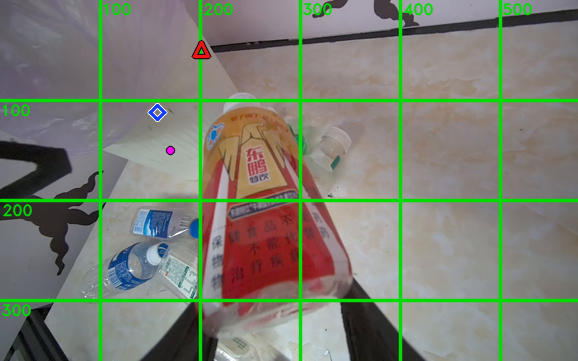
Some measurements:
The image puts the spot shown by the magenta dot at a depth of 0.310 meters.
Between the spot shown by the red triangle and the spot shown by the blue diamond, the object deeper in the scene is the spot shown by the red triangle.
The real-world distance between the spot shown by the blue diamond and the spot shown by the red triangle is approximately 0.114 meters.
